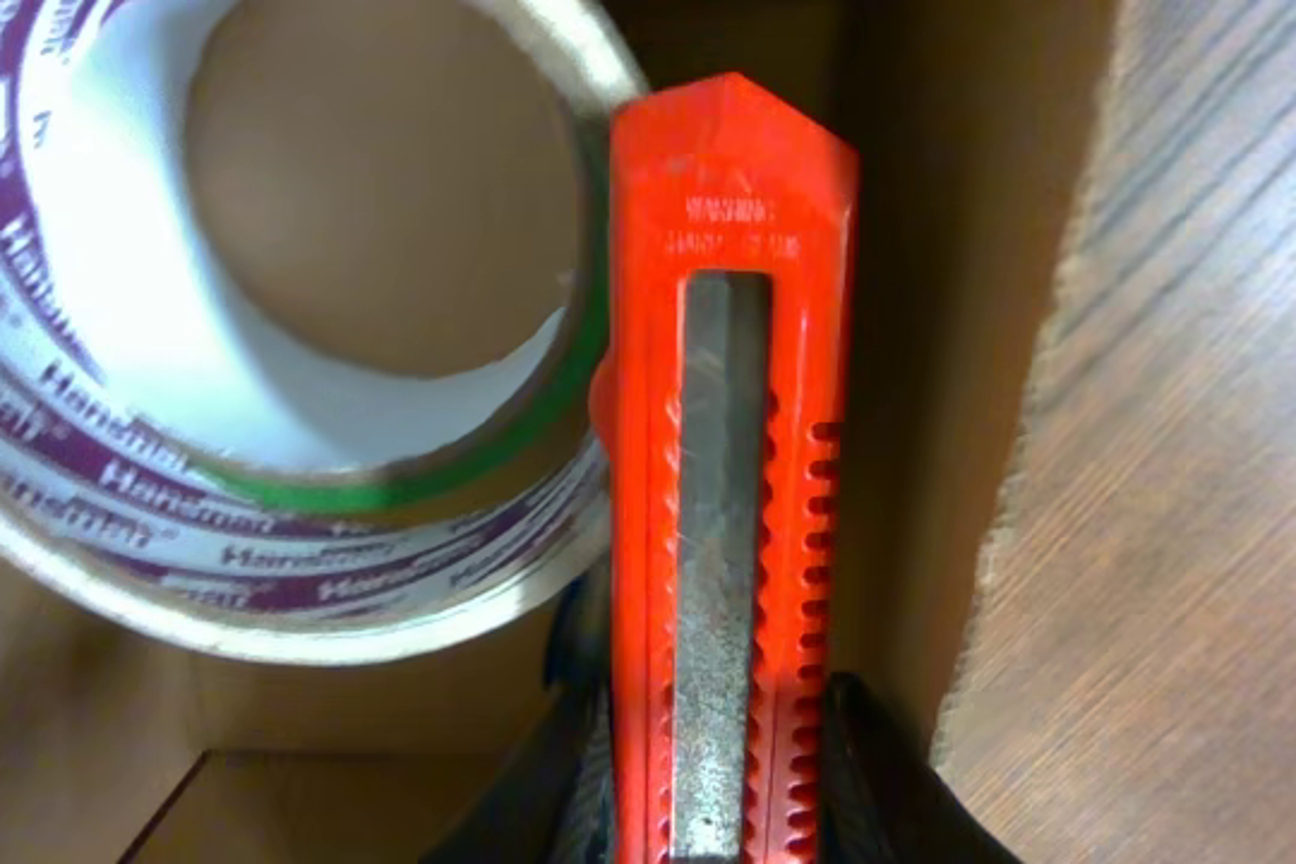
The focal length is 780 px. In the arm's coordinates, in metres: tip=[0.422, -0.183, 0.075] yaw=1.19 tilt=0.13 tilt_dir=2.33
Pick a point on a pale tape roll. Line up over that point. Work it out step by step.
Pale tape roll: pixel (253, 584)
Where the gripper would land: (720, 709)
Offset right in the image ≈ -0.064 m
Offset up in the image ≈ 0.008 m
Image right, in the arm's axes = (cos(yaw), sin(yaw)) = (cos(1.19), sin(1.19)) = (0.372, 0.928)
Image up, in the arm's axes = (-sin(yaw), cos(yaw)) = (-0.928, 0.372)
Move = offset right × image right + offset up × image up = -0.064 × (0.372, 0.928) + 0.008 × (-0.928, 0.372) = (-0.031, -0.056) m
New position = tip + move = (0.422, -0.183) + (-0.031, -0.056) = (0.391, -0.239) m
Distance to move = √((-0.031)² + (-0.056)²) = 0.064 m
Lined up already (within 0.02 m)? 0.064 ≥ 0.02, so no
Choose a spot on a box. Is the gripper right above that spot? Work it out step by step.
Box: pixel (152, 752)
Where the gripper would land: (720, 709)
Offset right in the image ≈ -0.136 m
Offset up in the image ≈ -0.076 m
Image right, in the arm's axes = (cos(yaw), sin(yaw)) = (cos(1.19), sin(1.19)) = (0.372, 0.928)
Image up, in the arm's axes = (-sin(yaw), cos(yaw)) = (-0.928, 0.372)
Move = offset right × image right + offset up × image up = -0.136 × (0.372, 0.928) + (-0.076) × (-0.928, 0.372) = (0.020, -0.154) m
New position = tip + move = (0.422, -0.183) + (0.020, -0.154) = (0.442, -0.337) m
Distance to move = √(0.020² + (-0.154)²) = 0.155 m
Lined up (within 0.02 m)? 0.155 ≥ 0.02, so no
